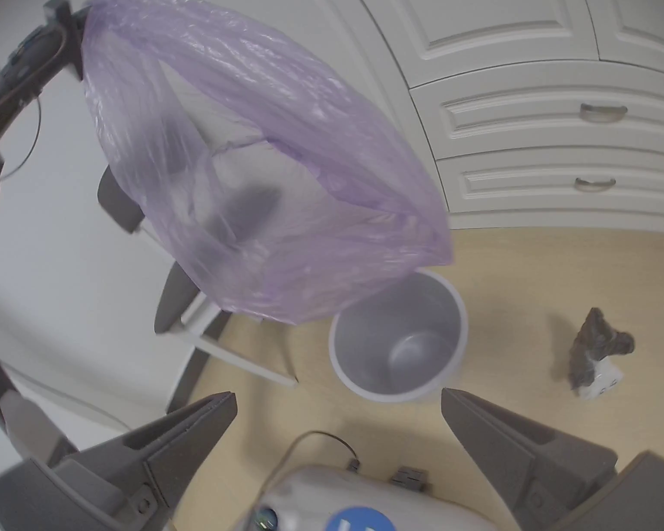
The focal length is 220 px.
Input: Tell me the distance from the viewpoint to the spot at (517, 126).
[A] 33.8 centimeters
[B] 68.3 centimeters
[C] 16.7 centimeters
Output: A
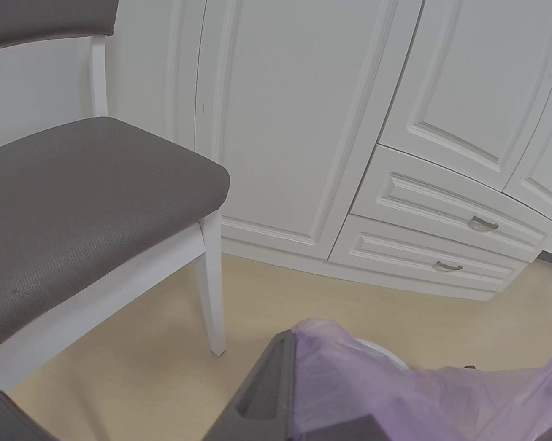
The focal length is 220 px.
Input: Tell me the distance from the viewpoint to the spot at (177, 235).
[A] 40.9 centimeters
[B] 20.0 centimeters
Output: B
